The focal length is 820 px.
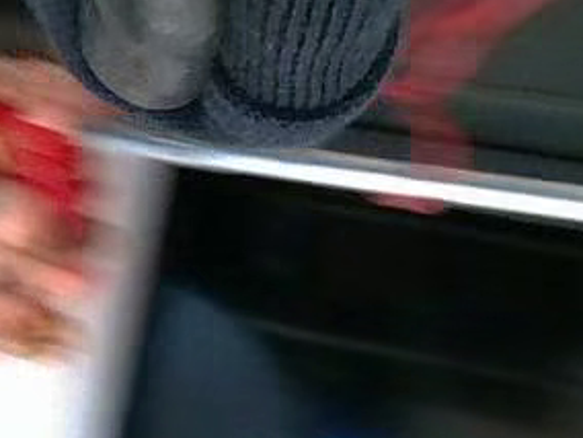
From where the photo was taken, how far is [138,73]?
0.085m

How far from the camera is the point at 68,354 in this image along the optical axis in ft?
3.640

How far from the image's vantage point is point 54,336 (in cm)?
108.3

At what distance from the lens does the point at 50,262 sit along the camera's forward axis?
108.0 centimetres

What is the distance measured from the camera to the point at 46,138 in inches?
43.25

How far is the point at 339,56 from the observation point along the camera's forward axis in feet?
0.259

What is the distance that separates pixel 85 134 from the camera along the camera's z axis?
1.105 meters

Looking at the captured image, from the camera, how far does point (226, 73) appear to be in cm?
8.2
